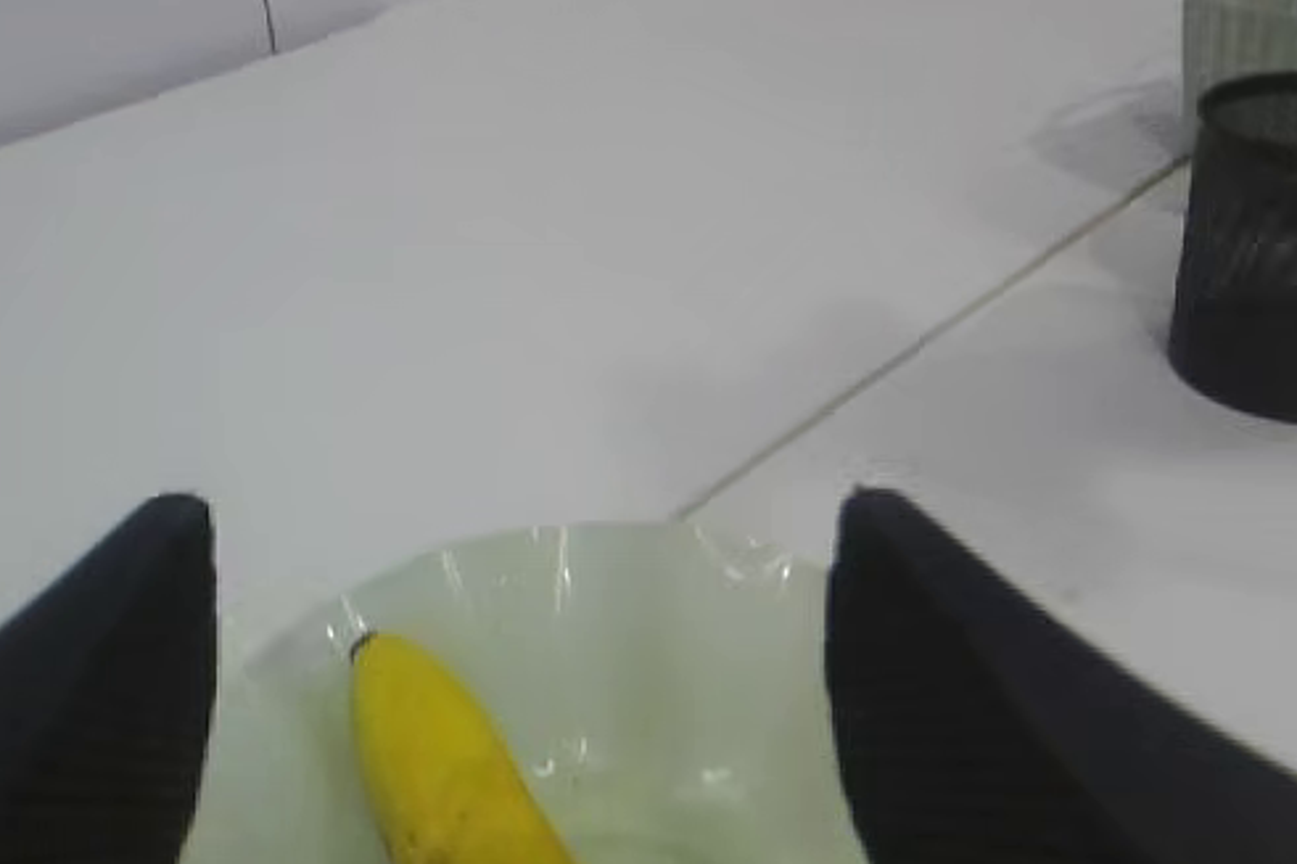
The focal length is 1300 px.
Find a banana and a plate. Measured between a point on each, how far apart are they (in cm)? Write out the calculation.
Banana: at (458, 801), depth ≈ 31.1 cm
Plate: at (709, 632), depth ≈ 36.5 cm
Difference in the image plane ≈ 7.2 cm
Depth difference = 36.5 - 31.1 = 5.4 cm
Total distance = sqrt(difference in the image plane^2 + depth difference^2) = sqrt(7.2^2 + 5.4^2) = 9.0 cm
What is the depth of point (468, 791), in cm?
31.3
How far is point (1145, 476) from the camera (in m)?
0.462
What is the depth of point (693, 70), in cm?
85.4
